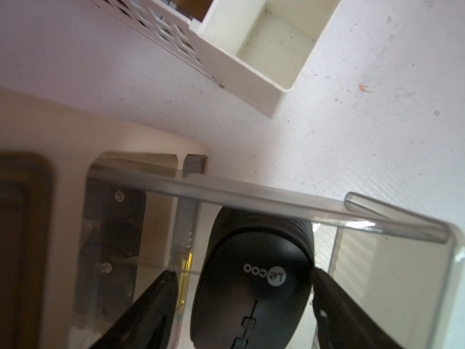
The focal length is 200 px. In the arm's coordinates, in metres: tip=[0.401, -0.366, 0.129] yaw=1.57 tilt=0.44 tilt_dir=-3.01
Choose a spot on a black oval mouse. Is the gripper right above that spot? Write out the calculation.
Black oval mouse: at (252, 290)
Spot straight below the gripper: (241, 282)
Gap right in the image ≈ 0.005 m
Gap up in the image ≈ -0.001 m
Image right, in the arm's axes = (cos(yaw), sin(yaw)) = (cos(1.57), sin(1.57)) = (0.001, 1.000)
Image up, in the arm's axes = (-sin(yaw), cos(yaw)) = (-1.000, 0.001)
Move = gap right · image right + gap up · image up = 0.005 · (0.001, 1.000) + (-0.001) · (-1.000, 0.001) = (0.001, 0.005) m
Goal = tip + move = (0.401, -0.366) + (0.001, 0.005) = (0.402, -0.361) m
Length of the move = √(0.001² + 0.005²) = 0.005 m
Lined up (within 0.02 m)? 0.005 < 0.02, so yes
